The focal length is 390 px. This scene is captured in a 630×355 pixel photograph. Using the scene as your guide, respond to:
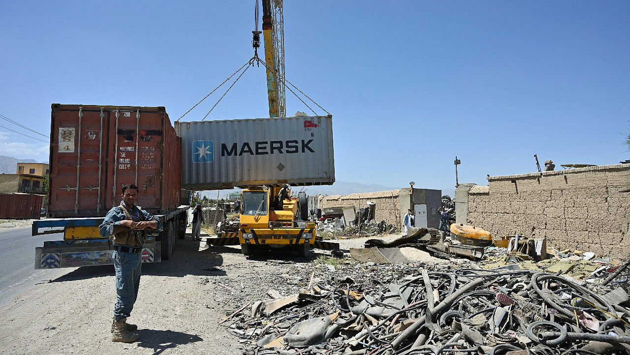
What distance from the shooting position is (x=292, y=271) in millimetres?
8859

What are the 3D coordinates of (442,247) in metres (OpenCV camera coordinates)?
(3.76, 2.07, 11.41)

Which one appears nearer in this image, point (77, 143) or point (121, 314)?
point (121, 314)

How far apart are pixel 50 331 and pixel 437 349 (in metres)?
4.37

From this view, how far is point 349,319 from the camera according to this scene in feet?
14.7

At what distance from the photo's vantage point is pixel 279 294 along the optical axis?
632 cm

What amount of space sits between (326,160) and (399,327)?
8.54 metres

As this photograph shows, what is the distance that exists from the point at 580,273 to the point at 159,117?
368 inches

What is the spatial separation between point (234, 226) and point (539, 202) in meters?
9.44

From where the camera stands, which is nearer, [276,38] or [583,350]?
[583,350]

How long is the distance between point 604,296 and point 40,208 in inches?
1701

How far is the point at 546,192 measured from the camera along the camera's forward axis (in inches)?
438

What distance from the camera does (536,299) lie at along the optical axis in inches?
168

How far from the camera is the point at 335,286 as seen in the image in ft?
20.3

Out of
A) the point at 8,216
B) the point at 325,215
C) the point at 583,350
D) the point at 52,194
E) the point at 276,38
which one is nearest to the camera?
the point at 583,350

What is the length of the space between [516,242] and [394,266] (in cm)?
399

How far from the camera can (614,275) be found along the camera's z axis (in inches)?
219

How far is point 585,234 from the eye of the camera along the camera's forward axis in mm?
10023

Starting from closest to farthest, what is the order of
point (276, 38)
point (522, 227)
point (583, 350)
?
point (583, 350) < point (522, 227) < point (276, 38)

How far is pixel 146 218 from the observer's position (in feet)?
15.5

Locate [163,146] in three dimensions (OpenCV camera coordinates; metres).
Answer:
(-3.40, -0.69, 8.69)

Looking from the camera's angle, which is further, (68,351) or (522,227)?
(522,227)

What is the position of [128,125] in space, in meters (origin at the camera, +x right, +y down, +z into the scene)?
(-4.12, -1.15, 8.55)
